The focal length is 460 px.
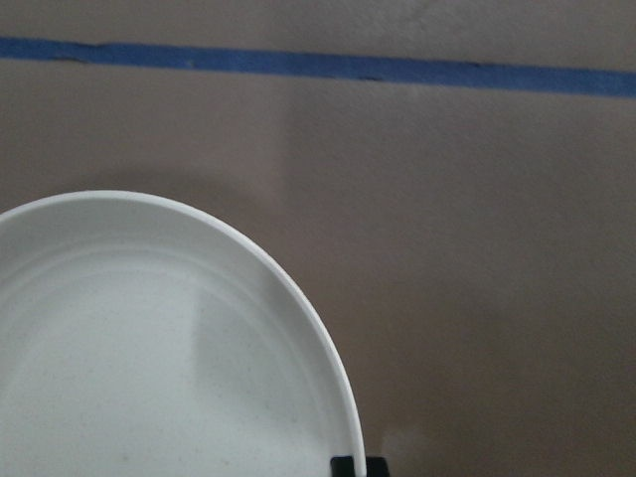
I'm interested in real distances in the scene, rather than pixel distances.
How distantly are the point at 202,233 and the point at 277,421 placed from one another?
0.258 ft

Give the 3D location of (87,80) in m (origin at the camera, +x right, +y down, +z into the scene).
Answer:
(-0.101, -0.068, 0.200)

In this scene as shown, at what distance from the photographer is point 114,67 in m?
0.199

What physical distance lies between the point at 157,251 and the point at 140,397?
6.1cm

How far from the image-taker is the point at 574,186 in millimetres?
176

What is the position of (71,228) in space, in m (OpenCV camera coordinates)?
(-0.096, -0.003, 0.178)

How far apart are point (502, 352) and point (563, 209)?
2.35 inches

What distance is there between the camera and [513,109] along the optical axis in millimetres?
179

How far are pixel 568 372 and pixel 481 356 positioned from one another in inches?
1.27

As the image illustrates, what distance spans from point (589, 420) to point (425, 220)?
0.317 feet

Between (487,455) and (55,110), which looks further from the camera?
(55,110)

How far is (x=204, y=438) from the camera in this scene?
0.184 m

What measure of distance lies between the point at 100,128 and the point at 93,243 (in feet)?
0.172

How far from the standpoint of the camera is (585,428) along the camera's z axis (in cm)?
17.1

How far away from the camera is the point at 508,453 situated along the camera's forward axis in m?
0.174

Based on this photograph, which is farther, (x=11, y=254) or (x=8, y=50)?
(x=8, y=50)

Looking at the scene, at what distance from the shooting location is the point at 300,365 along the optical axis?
17.3 centimetres

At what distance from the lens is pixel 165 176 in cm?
19.5

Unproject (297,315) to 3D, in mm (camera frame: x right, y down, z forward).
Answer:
(-8, 29, 169)

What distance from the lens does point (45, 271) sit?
187mm

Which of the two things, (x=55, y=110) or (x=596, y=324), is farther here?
(x=55, y=110)
